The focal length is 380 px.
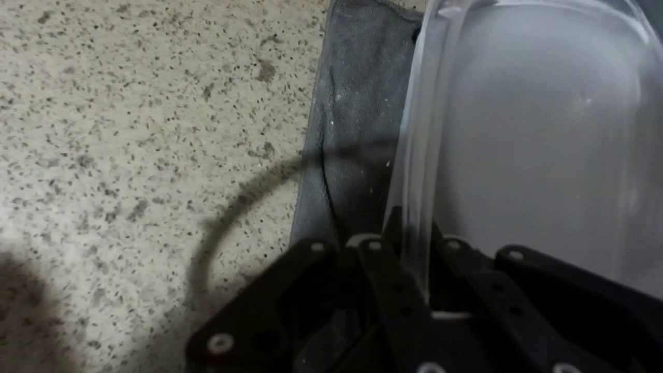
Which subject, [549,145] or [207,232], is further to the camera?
[207,232]

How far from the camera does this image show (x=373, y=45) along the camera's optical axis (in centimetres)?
29.8

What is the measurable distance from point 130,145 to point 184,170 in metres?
0.038

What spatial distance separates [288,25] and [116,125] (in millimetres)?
143

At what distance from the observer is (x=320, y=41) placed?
299mm

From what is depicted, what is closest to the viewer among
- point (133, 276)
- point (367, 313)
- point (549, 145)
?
point (367, 313)

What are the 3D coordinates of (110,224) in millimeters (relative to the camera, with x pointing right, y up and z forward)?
(-146, -24, 249)

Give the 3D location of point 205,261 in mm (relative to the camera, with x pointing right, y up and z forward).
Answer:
(-89, -51, 263)

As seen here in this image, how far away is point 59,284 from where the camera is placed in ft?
0.785

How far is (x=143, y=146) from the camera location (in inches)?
10.13

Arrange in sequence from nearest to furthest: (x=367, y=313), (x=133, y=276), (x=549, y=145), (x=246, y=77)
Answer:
(x=367, y=313) → (x=549, y=145) → (x=133, y=276) → (x=246, y=77)

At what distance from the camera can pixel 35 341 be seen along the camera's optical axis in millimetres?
234

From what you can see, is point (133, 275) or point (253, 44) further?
point (253, 44)

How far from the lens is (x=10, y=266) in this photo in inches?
9.18

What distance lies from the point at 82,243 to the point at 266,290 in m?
0.201

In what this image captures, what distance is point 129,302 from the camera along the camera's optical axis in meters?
0.249

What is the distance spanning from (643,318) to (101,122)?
0.289 meters

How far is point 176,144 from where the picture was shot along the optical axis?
26.3cm

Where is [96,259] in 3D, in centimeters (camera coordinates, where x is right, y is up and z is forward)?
(-15.3, -4.7, 24.6)

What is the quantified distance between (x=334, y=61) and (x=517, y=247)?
0.211 meters

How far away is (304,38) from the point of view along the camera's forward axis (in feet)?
0.966

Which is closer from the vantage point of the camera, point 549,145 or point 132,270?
point 549,145

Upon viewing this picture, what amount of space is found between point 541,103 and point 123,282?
28.7 centimetres
